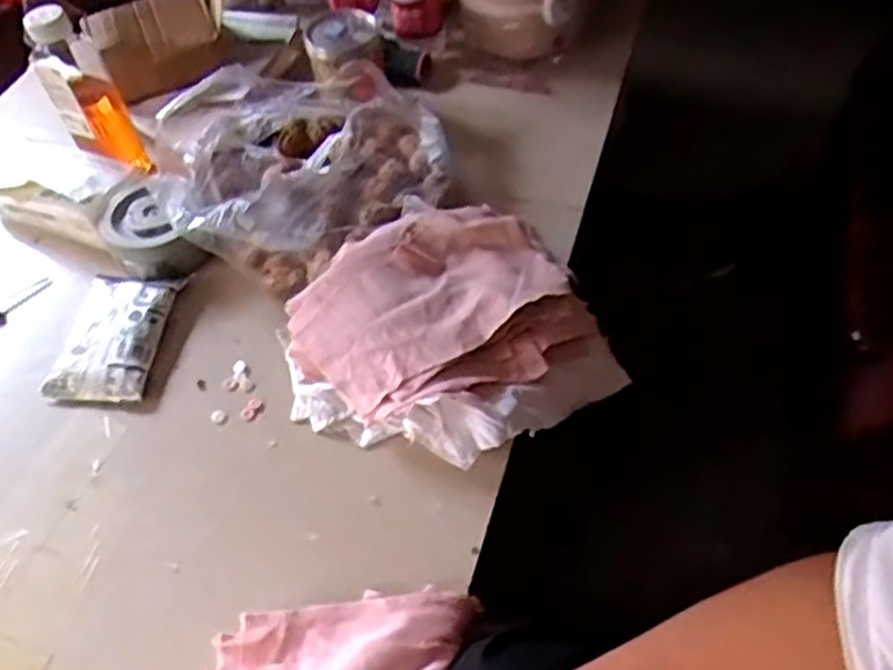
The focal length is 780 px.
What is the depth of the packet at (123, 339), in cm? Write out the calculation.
Edges: (41, 394), (187, 279)
True span ≈ 17.7 cm
Span in pixels = √((187 - 41)² + (394 - 279)²) = 186 px
Distance from the camera = focal length × true span / span in pixels = 780 × 17.7 / 186 = 74.2 cm
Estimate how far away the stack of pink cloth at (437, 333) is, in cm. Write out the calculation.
Edges: (288, 369), (624, 371)
True span ≈ 29.9 cm
Span in pixels = √((624 - 288)² + (371 - 369)²) = 336 px
Distance from the camera = focal length × true span / span in pixels = 780 × 29.9 / 336 = 69.4 cm
